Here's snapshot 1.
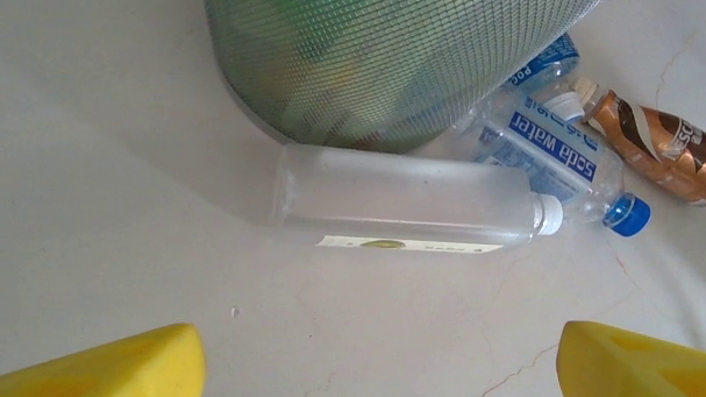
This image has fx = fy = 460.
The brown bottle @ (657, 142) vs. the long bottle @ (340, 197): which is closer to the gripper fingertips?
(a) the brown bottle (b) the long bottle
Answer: b
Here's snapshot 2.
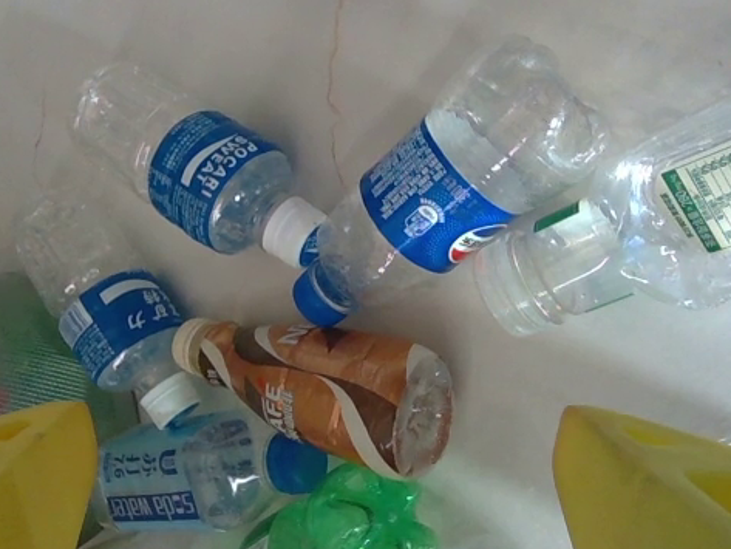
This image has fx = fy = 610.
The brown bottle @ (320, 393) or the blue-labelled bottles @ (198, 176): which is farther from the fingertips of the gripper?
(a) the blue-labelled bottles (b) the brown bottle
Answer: a
